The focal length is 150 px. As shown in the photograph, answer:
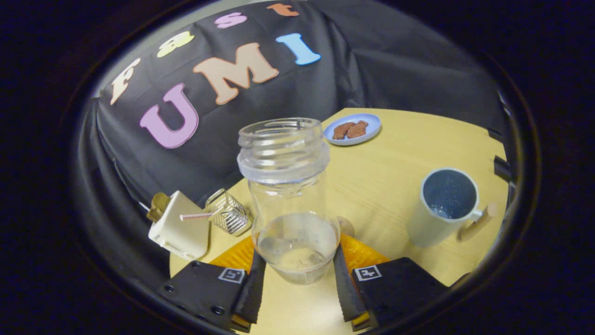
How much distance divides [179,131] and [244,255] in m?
0.689

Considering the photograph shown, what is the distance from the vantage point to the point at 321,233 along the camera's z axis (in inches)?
3.74

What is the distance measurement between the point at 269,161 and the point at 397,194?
0.864ft

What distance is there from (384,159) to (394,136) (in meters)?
0.132

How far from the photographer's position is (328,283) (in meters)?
0.159

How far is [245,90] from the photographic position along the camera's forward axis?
55.9 cm

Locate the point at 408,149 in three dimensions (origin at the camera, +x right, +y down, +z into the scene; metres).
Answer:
(0.277, -0.073, 0.321)

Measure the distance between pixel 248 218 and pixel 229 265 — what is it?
0.897 ft

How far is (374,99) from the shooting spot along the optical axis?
815 mm

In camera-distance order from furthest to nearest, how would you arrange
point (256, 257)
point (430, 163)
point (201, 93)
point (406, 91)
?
point (406, 91) → point (201, 93) → point (430, 163) → point (256, 257)

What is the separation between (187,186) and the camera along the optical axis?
23.13 inches

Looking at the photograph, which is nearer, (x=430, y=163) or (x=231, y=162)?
(x=430, y=163)

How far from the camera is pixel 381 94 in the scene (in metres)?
0.743

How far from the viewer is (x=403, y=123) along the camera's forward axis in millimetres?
416

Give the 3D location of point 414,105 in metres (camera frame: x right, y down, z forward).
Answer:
(0.656, -0.454, 0.614)

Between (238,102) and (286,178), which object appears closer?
(286,178)

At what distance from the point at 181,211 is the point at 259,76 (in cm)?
70.4

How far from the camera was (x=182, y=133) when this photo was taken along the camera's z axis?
0.496 m

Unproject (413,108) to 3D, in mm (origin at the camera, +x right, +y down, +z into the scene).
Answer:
(660, -440, 631)

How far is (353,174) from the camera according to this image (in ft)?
1.069

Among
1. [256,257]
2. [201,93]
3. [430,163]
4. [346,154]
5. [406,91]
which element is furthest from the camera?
[406,91]

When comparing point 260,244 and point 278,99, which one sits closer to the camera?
point 260,244

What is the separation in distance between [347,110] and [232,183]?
2.343ft
